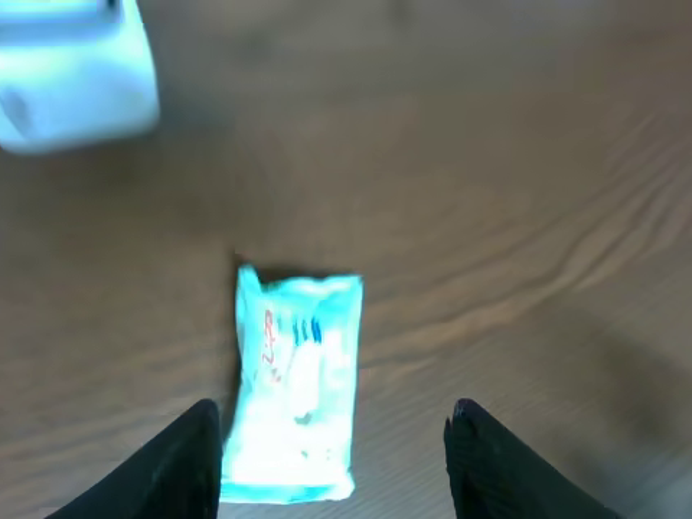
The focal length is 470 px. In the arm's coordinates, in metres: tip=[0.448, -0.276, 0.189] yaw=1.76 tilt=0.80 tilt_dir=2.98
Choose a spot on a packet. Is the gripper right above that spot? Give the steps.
Packet: pixel (296, 378)
Where the gripper would land: (215, 406)
Error right in the image ≈ 0.038 m
Error up in the image ≈ 0.015 m
Image right, in the arm's axes = (cos(yaw), sin(yaw)) = (cos(1.76), sin(1.76)) = (-0.188, 0.982)
Image up, in the arm's axes = (-sin(yaw), cos(yaw)) = (-0.982, -0.188)
Move = error right × image right + error up × image up = 0.038 × (-0.188, 0.982) + 0.015 × (-0.982, -0.188) = (-0.022, 0.034) m
Target = tip + move = (0.448, -0.276) + (-0.022, 0.034) = (0.426, -0.242) m
Distance to move = √((-0.022)² + 0.034²) = 0.040 m
Lined up (within 0.02 m)? 0.040 ≥ 0.02, so no
